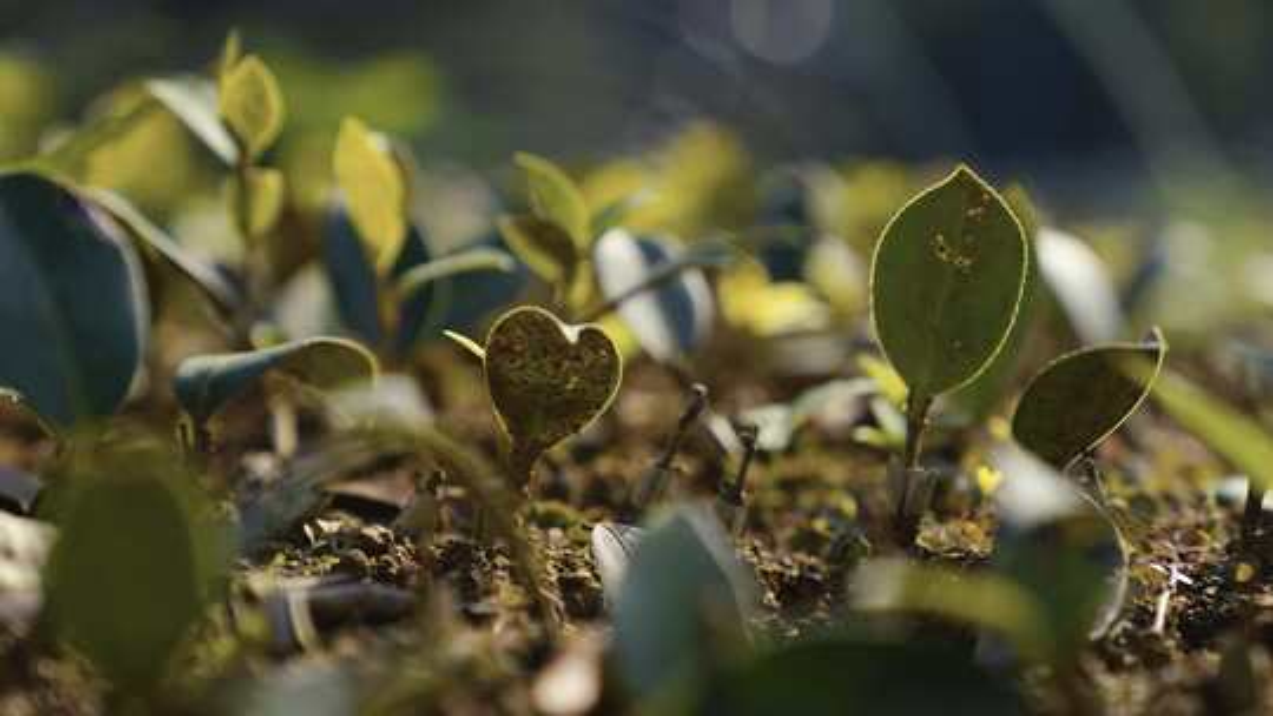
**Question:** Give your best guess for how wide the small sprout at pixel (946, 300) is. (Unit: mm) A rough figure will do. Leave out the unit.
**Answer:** 16

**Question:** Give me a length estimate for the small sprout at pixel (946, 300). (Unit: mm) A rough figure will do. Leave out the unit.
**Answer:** 40

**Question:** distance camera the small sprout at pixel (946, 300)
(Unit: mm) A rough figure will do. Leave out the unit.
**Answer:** 250

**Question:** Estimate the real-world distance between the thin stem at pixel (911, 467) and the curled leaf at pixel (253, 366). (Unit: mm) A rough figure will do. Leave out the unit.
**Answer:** 73

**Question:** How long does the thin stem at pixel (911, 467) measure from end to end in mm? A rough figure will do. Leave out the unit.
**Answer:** 17

